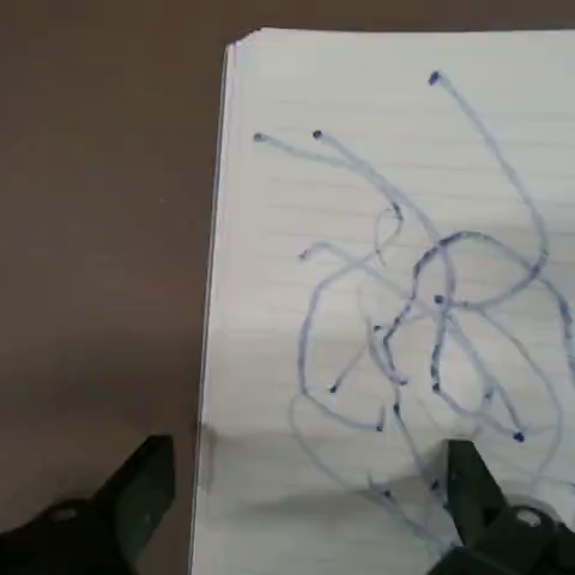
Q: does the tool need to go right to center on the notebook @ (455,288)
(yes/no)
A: yes
